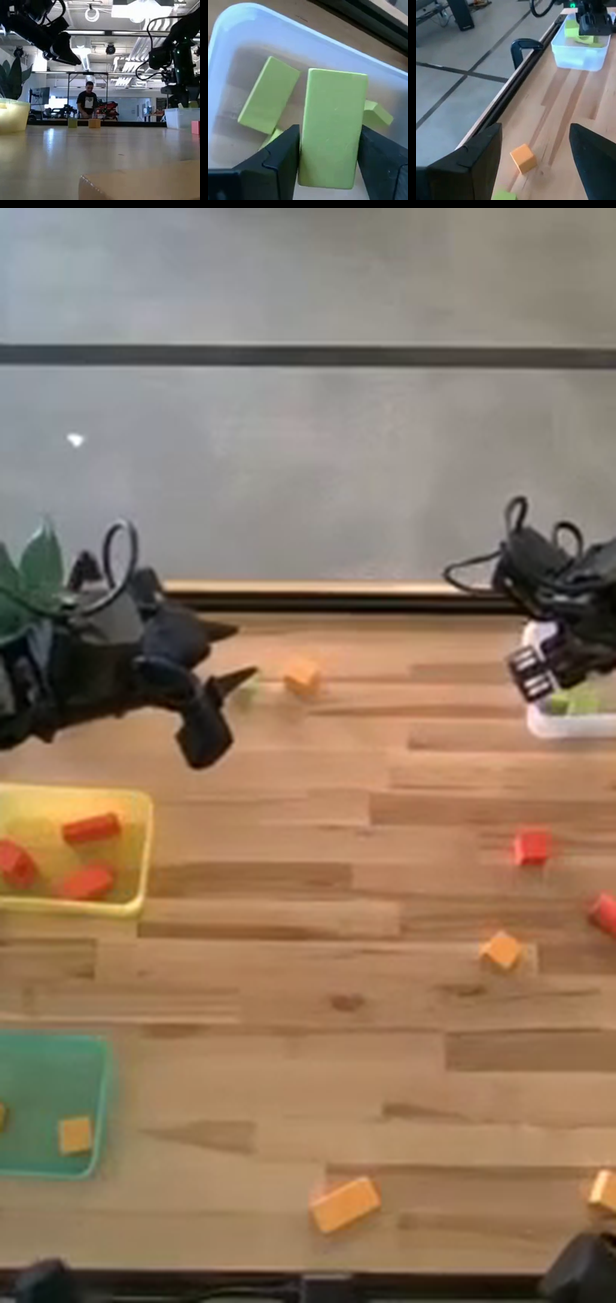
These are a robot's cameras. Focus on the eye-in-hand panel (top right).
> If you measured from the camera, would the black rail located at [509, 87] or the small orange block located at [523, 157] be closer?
Between the black rail located at [509, 87] and the small orange block located at [523, 157], the one that comes first in depth is the small orange block.
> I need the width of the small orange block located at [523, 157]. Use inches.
For the small orange block located at [523, 157], the width is 1.3 in.
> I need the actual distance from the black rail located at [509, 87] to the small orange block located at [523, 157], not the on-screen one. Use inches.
The black rail located at [509, 87] and the small orange block located at [523, 157] sit about 7.7 in from each other.
